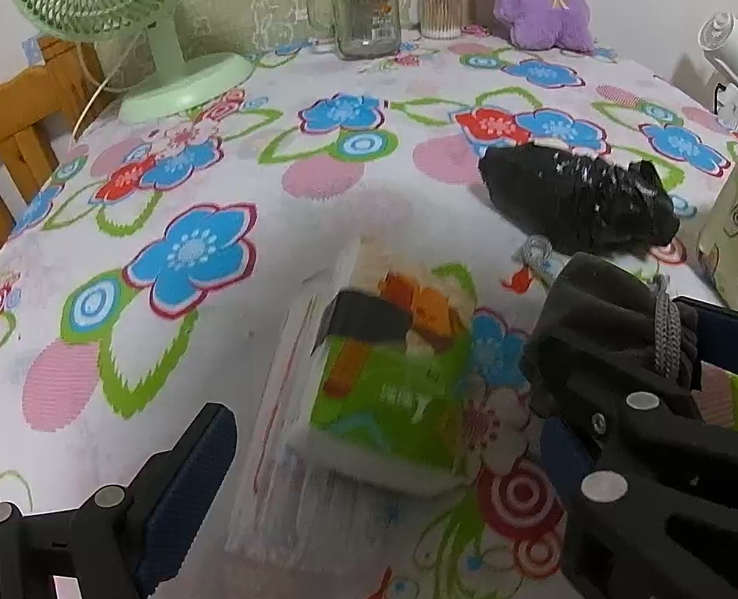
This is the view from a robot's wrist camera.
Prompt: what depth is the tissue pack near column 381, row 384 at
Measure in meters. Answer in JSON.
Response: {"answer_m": 0.116}

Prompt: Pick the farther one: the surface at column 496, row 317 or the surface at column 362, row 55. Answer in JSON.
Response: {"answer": "surface at column 362, row 55"}

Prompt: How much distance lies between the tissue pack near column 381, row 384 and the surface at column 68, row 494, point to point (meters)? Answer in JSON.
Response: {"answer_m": 0.147}

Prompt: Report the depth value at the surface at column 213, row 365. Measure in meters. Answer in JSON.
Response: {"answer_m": 0.178}

